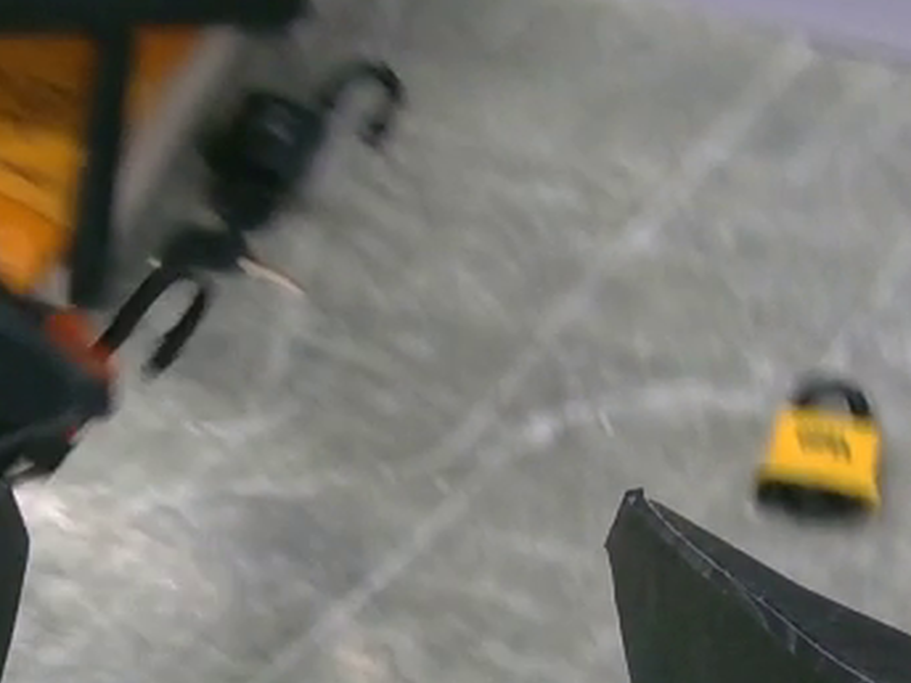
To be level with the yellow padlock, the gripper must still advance 19.0 cm.
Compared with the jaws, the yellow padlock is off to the right.
